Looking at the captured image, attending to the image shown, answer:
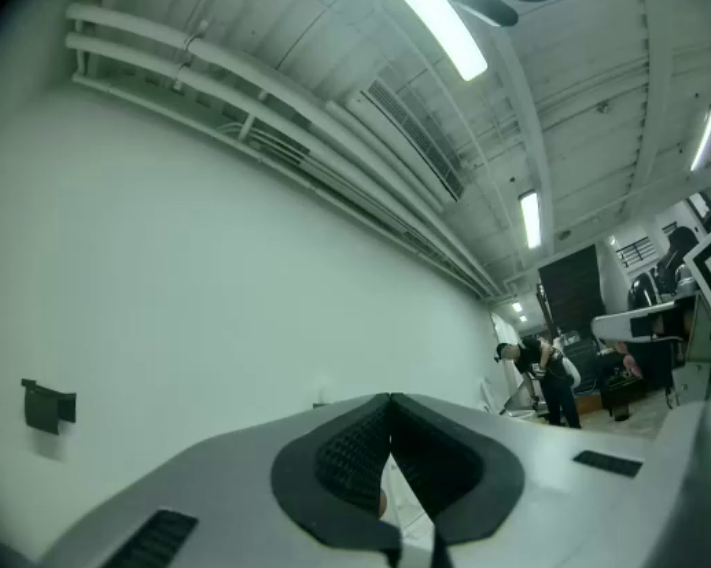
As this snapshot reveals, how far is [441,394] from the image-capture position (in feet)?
5.581

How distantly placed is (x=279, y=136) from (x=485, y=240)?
295.7cm

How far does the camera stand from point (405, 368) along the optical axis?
152.7cm

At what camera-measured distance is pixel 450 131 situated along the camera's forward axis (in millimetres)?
1463

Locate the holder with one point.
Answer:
(48, 408)

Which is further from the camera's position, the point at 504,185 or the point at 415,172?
the point at 504,185

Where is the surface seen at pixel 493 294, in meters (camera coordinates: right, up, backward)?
(2.897, -0.201, -3.782)

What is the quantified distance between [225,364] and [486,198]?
9.283ft

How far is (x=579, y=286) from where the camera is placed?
104.35 inches

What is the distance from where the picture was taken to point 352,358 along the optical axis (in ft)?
4.050

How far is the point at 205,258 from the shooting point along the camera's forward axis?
0.906 meters

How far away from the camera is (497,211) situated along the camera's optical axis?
2.254 meters

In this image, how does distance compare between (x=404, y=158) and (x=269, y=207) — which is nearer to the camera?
(x=269, y=207)

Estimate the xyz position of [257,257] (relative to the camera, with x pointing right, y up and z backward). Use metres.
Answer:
(-0.534, 0.146, -1.098)

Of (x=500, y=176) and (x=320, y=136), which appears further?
(x=500, y=176)

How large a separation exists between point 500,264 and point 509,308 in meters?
1.952

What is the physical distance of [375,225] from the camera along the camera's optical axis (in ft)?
6.175

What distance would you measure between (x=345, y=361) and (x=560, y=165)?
2.981 metres
